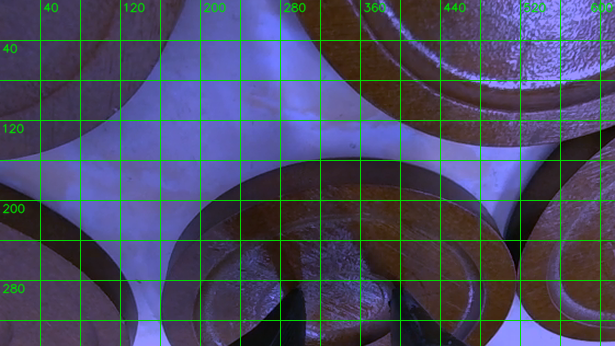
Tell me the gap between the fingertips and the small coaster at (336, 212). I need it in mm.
Looks like 38 millimetres.
